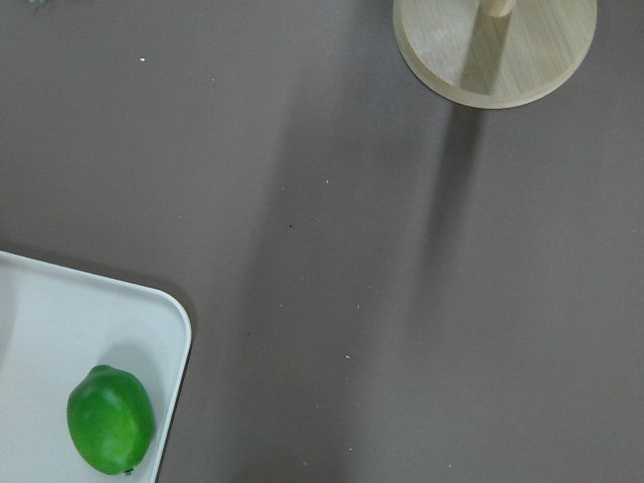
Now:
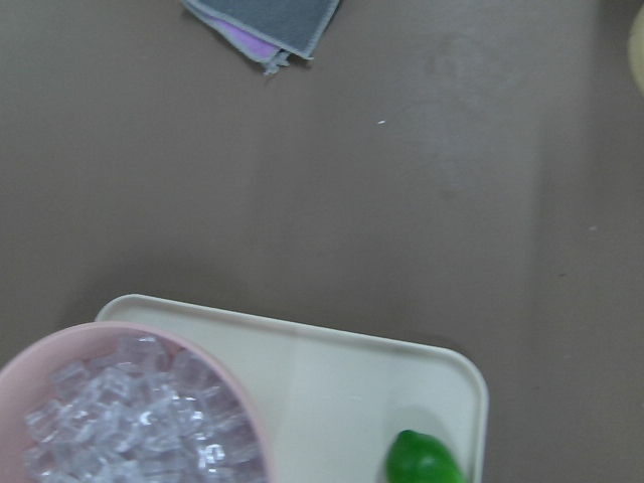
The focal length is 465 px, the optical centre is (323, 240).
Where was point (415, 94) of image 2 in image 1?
[179, 32]
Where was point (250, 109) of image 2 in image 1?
[17, 36]
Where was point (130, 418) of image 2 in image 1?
out of view
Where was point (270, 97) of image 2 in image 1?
[38, 25]
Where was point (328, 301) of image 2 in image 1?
[65, 236]
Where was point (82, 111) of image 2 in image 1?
out of view
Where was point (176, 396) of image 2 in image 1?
out of view
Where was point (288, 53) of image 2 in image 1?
out of view
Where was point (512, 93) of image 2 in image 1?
[273, 39]
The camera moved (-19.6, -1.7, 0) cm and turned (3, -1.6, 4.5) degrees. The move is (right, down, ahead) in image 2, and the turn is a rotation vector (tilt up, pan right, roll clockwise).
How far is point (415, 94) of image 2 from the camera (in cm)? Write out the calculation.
Match in image 1: (179, 32)
Lens distortion: small
With the camera's turn undone = (179, 32) rotated by (-3, 1.6, -4.5) degrees = (182, 73)
Parallax in x = 182 - 415 = -233 px
Pixels from centre = 182 - 323 = -141 px
Depth = (focal length · move right - pixels from centre · move ahead) / parallax = (465 · (-19.6) - (-141) · 0) / (-233) = (-9114 - 0) / (-233) = -9114 / (-233) = 39.1 cm
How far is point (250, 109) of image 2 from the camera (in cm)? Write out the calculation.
Match in image 1: (17, 36)
Lens distortion: small
With the camera's turn undone = (17, 36) rotated by (-3, 1.6, -4.5) degrees = (28, 91)
Parallax in x = 28 - 250 = -222 px
Pixels from centre = 28 - 323 = -295 px
Depth = (focal length · move right - pixels from centre · move ahead) / parallax = (465 · (-19.6) - (-295) · 0) / (-222) = (-9114 - 0) / (-222) = -9114 / (-222) = 41.1 cm
